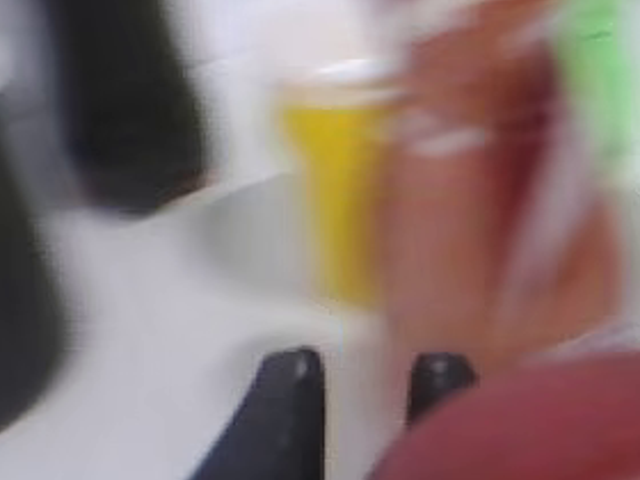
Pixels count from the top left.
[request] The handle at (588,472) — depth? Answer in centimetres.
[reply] approx. 6.9 cm
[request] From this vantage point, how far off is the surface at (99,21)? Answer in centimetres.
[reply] approx. 34.4 cm
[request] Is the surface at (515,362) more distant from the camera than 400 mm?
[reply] no
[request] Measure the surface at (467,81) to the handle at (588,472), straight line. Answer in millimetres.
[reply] approx. 128 mm
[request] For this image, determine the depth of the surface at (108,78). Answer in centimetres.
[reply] approx. 35.6 cm
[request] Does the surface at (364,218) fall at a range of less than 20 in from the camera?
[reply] yes
